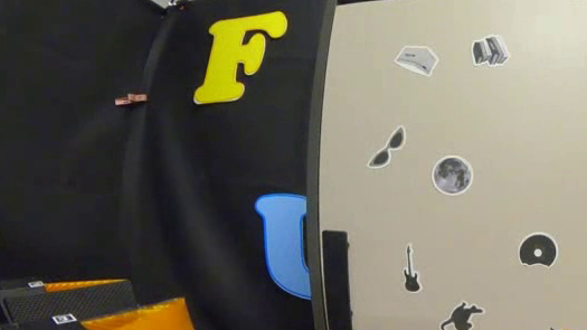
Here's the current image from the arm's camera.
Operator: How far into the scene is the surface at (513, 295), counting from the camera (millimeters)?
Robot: ~302mm
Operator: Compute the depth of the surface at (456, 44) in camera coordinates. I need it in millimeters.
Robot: ~367mm
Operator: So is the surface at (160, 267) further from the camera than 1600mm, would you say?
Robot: no
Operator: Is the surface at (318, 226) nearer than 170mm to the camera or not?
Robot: no
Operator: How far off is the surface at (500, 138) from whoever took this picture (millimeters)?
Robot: ~328mm
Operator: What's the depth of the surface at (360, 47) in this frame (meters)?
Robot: ~0.430m
